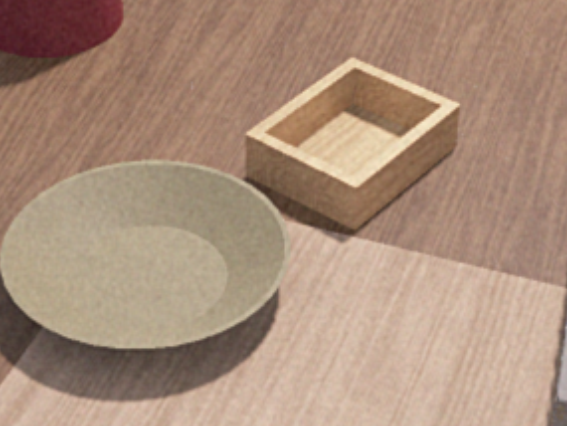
What's the camera depth reading for the plate at (146, 253)? Round it.
0.81 m.
What's the camera depth reading for the surface at (327, 54)? Round it.
0.96 m.
What's the camera depth reading for the surface at (40, 417)? Round it.
0.73 m.
What's the camera depth reading for the surface at (317, 164)? Round it.
0.83 m.
What's the camera depth reading for the surface at (158, 168)? Round it.
0.84 m.
What's the camera depth reading for the surface at (36, 369)? Round it.
0.75 m.
Kindly provide the distance between the surface at (201, 146) and the plate at (146, 253). Round it.
0.10 m.
